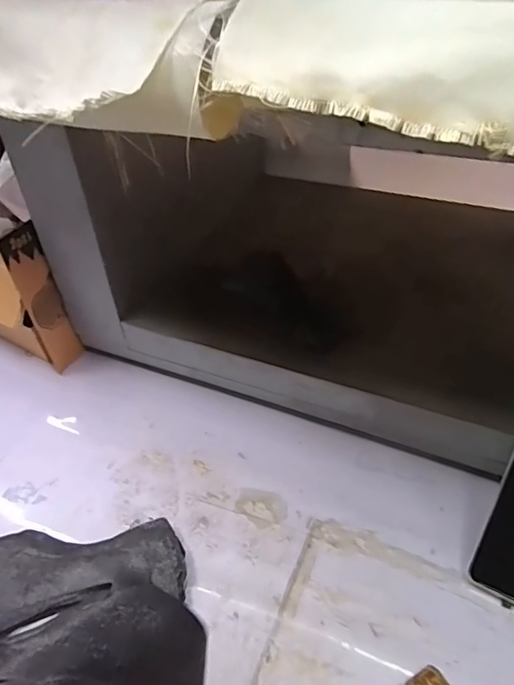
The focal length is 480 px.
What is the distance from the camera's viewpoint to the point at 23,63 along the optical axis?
0.394m

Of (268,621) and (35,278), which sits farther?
(35,278)

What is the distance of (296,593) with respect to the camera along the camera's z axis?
0.458m

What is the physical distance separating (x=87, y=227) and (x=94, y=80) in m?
0.240

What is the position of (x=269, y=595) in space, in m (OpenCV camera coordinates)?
(0.012, 0.256, 0.457)

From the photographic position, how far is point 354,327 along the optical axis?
625 millimetres

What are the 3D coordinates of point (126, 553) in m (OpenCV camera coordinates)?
(-0.137, 0.222, 0.472)

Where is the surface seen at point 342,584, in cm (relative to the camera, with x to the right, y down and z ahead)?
(8.6, 24.7, 46.5)

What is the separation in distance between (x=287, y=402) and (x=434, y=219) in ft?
1.726

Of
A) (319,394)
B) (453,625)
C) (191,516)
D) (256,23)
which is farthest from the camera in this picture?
(319,394)

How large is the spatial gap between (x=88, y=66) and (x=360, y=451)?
1.582 feet

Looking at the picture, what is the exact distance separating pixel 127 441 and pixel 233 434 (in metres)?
0.141

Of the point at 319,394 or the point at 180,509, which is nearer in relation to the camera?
the point at 180,509

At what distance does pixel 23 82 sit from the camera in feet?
1.293

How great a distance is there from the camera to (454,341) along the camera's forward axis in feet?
1.923

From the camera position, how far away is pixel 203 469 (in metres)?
0.570

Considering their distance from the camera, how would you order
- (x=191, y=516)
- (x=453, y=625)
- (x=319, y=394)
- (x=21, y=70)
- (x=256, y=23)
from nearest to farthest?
(x=256, y=23) < (x=21, y=70) < (x=453, y=625) < (x=191, y=516) < (x=319, y=394)

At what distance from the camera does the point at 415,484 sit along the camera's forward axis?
1.830 feet

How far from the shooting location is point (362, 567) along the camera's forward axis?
0.478 meters

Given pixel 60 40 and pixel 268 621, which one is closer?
pixel 60 40

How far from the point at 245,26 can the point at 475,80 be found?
6.04 inches

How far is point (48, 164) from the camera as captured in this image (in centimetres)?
51.6

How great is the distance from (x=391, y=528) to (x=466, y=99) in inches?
16.05
